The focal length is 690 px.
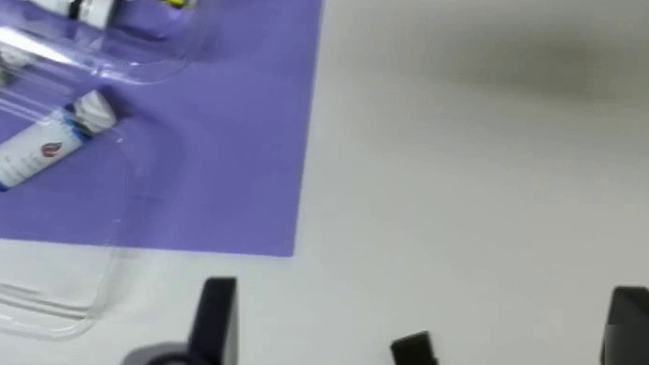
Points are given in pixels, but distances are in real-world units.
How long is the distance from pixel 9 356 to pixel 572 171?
0.38 metres

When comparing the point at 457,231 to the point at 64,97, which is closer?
the point at 64,97

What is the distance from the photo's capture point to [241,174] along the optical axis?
1.382ft

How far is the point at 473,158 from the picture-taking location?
44.1 cm

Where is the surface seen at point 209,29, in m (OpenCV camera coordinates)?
(-0.066, -0.087, 0.399)

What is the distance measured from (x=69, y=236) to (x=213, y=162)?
3.92 inches

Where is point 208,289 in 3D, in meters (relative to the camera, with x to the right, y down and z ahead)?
(-0.025, 0.023, 0.146)

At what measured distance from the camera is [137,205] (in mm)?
416

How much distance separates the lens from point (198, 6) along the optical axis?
39.5 centimetres

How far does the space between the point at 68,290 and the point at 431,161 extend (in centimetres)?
24.1

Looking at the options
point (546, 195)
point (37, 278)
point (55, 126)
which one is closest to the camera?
point (55, 126)

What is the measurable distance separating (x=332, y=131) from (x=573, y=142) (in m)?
0.15

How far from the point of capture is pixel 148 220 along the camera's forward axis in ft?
1.38

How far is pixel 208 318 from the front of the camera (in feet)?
0.44

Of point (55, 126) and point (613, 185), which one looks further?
point (613, 185)

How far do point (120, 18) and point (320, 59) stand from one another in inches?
4.54

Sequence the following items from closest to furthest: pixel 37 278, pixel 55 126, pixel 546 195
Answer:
pixel 55 126
pixel 37 278
pixel 546 195

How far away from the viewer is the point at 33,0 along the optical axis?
0.36 metres

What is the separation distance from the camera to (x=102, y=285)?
425 mm

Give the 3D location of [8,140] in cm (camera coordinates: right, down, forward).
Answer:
(-17.6, -2.3, 38.1)

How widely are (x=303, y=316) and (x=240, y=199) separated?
90 millimetres

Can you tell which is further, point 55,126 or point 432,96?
point 432,96

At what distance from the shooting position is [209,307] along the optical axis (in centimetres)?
13.8
